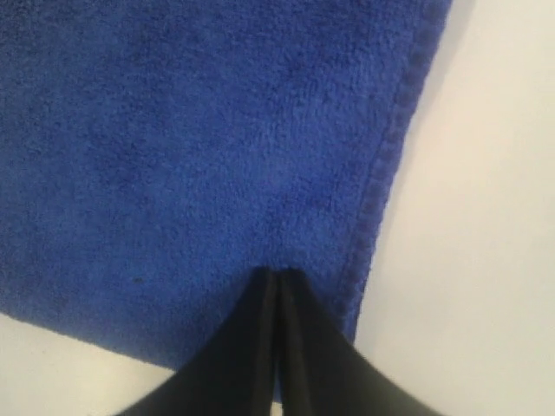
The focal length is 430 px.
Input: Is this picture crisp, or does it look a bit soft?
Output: It looks a bit soft, especially around the dark gripper tips near the bottom.
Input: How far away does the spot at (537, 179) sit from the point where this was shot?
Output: 105 millimeters
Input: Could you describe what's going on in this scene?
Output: A blue towel with a fuzzy texture lies on a plain, pale surface. The dark tips of a gripper reach in from the bottom of the view, over the lower part of the cloth.
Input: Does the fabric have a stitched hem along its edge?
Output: Yes, a stitched hem runs along its right edge.
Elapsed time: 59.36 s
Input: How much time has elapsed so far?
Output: 59.36 s
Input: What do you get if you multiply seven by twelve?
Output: Eighty-four
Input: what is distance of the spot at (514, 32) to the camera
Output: 98 millimeters
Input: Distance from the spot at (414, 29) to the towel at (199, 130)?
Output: 60 millimeters
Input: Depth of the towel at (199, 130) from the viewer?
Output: 118 millimeters
